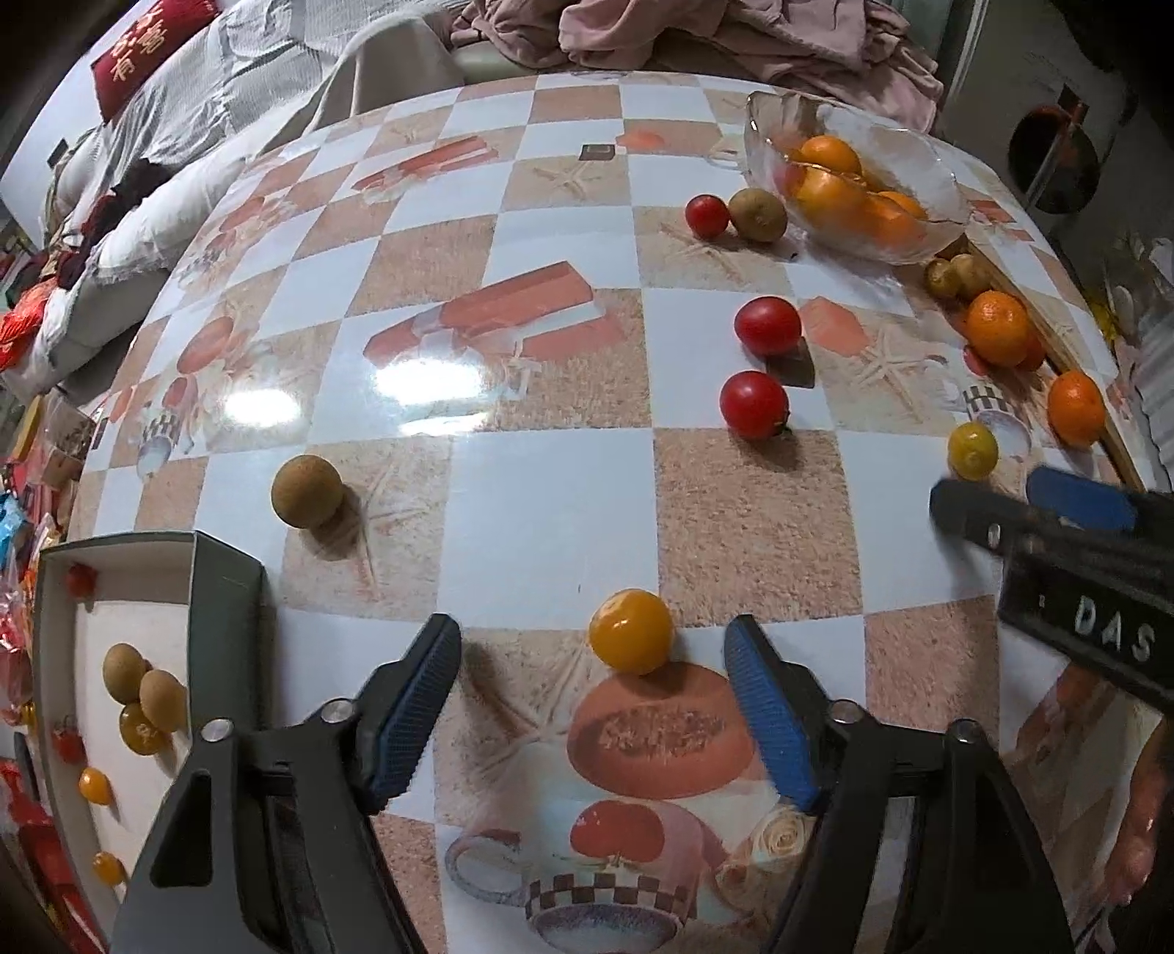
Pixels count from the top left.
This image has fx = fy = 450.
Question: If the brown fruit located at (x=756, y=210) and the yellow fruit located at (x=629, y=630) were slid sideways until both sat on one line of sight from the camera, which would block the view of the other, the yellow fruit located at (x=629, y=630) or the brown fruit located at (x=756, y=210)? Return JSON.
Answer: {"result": "the yellow fruit"}

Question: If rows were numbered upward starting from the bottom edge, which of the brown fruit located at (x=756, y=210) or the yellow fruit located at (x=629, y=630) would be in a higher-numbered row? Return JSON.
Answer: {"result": "the brown fruit"}

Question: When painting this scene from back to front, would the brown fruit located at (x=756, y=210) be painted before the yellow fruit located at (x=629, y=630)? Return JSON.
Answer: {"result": "yes"}

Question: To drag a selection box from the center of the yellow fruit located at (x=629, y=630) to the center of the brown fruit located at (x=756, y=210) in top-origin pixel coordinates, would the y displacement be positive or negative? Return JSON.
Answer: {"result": "negative"}

